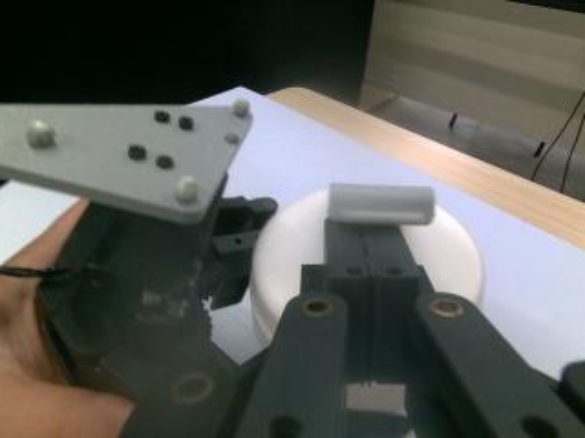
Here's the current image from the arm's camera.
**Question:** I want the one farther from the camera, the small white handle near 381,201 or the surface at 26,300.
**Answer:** surface at 26,300

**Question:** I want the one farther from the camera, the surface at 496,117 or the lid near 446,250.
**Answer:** surface at 496,117

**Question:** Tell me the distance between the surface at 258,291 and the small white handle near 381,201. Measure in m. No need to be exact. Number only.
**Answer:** 0.04

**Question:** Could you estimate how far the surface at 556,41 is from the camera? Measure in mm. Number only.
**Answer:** 1087

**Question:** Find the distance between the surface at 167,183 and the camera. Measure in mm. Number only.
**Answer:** 99

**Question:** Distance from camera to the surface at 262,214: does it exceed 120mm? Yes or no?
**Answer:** yes

